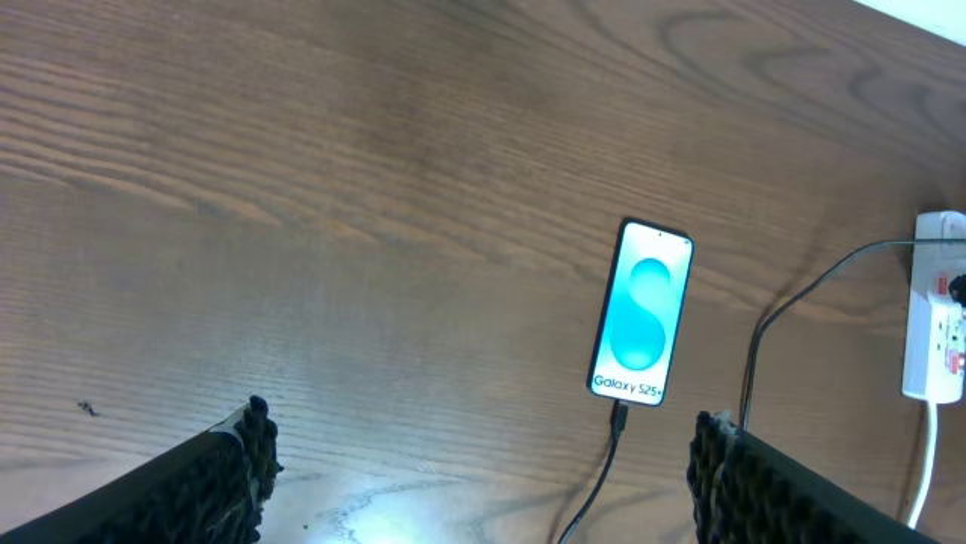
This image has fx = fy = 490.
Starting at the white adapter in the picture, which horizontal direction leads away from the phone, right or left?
right
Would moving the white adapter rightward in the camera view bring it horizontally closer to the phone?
no
